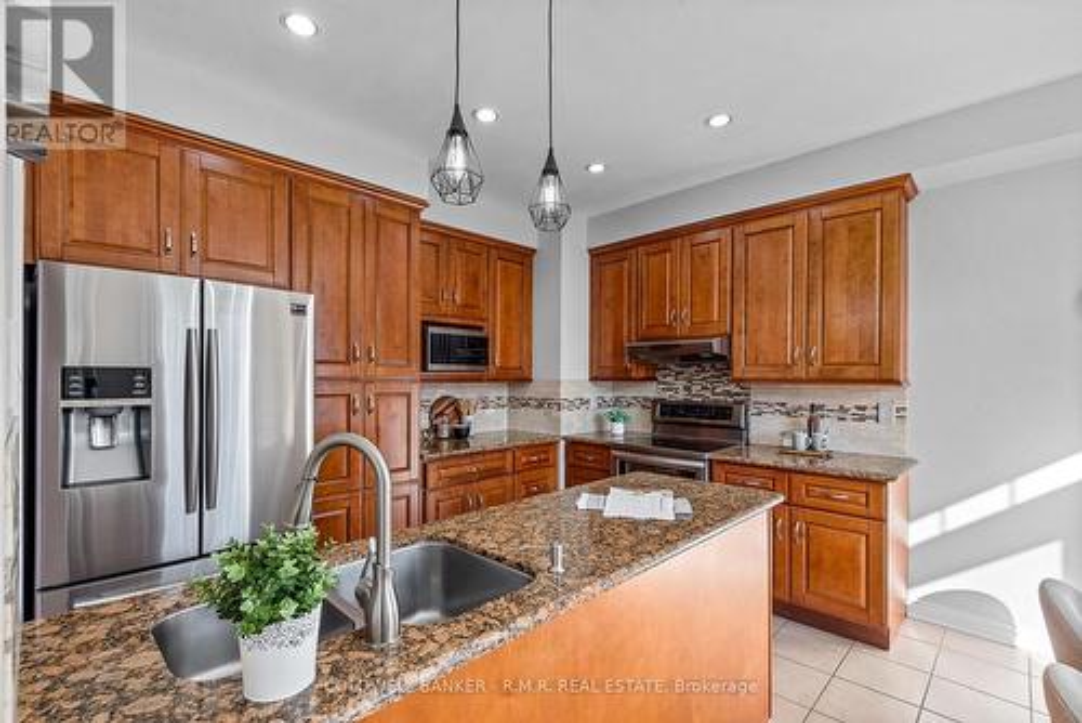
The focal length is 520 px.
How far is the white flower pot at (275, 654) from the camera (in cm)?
77.0
